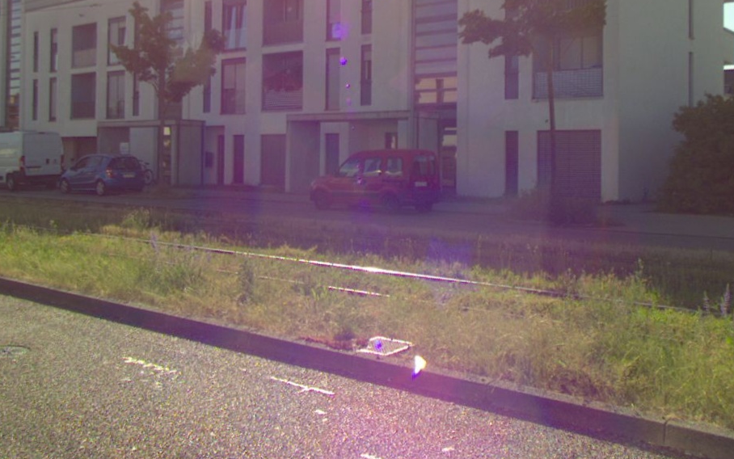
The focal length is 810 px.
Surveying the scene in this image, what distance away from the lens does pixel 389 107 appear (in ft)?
101

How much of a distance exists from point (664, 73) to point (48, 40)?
34410 millimetres

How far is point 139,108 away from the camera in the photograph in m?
40.7

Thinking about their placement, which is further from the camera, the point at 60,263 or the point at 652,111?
the point at 652,111

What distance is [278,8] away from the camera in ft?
117

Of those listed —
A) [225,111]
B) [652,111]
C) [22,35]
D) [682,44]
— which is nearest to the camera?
[652,111]

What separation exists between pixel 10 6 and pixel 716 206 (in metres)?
43.7

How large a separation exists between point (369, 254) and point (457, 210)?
12.1m

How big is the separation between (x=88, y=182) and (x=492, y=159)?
15.1 meters

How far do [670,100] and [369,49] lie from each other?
447 inches

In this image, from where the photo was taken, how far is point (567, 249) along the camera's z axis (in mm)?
13482

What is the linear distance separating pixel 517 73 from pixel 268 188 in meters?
12.7

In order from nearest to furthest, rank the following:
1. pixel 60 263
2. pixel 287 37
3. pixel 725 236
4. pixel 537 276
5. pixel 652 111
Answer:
pixel 60 263 → pixel 537 276 → pixel 725 236 → pixel 652 111 → pixel 287 37

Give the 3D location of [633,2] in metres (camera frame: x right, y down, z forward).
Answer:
(8.77, -7.27, 26.11)

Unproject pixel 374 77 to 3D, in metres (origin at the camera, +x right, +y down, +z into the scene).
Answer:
(0.31, -5.82, 31.27)

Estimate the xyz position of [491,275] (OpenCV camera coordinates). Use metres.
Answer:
(1.58, 0.55, 10.39)

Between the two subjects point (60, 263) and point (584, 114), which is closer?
point (60, 263)

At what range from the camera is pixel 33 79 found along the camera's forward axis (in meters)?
47.1

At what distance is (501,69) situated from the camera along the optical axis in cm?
2782

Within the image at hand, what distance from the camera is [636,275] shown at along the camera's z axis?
10.4 metres

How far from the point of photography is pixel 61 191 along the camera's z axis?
104 feet

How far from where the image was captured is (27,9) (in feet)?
156

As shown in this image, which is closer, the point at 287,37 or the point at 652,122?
the point at 652,122
